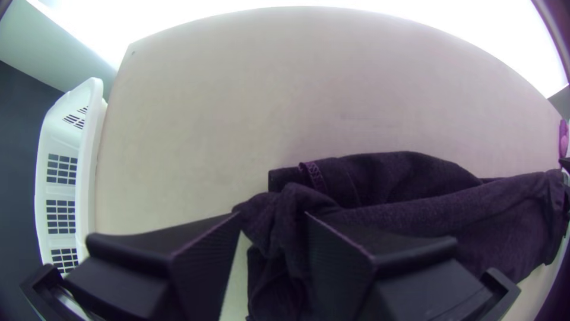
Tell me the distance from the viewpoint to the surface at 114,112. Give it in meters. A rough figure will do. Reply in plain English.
The camera is separated from the surface at 114,112 by 0.20 m.
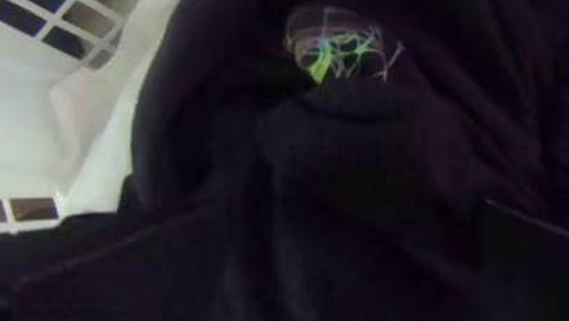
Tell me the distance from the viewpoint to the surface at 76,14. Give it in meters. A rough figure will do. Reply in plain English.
The camera is separated from the surface at 76,14 by 0.25 m.
